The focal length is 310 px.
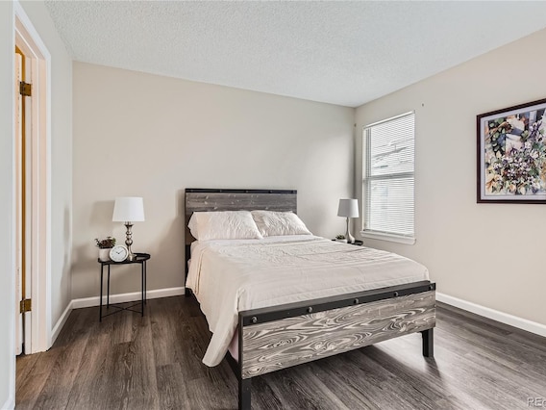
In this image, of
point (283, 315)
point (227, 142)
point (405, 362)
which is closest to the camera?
point (283, 315)

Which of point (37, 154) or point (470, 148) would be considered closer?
point (37, 154)

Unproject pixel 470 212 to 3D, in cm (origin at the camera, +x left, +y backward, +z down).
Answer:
(-208, -322, 8)

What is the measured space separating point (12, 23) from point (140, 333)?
7.68 ft

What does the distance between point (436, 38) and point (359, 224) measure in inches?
109

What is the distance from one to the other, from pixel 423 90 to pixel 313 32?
1.78m

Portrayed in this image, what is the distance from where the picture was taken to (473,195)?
3195 mm

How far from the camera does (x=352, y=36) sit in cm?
275

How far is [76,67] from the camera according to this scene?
3.36 metres

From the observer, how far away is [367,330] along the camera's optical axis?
207 cm

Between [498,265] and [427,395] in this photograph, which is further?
[498,265]

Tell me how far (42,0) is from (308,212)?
355 centimetres

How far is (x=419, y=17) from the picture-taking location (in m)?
2.47

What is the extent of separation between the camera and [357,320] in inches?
79.5

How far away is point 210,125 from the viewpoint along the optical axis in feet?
13.0

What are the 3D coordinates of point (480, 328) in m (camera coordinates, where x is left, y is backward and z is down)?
(-1.88, -2.78, 1.12)

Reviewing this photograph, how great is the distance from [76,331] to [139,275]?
3.09 feet

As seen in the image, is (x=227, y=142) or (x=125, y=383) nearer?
(x=125, y=383)

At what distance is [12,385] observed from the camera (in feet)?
5.72

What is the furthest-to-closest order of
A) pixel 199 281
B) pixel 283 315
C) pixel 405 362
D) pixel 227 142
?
pixel 227 142 → pixel 199 281 → pixel 405 362 → pixel 283 315

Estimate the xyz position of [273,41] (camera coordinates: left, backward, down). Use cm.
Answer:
(-1, -288, -150)

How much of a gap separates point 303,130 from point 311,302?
3.12 m

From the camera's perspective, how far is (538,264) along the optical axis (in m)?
2.66
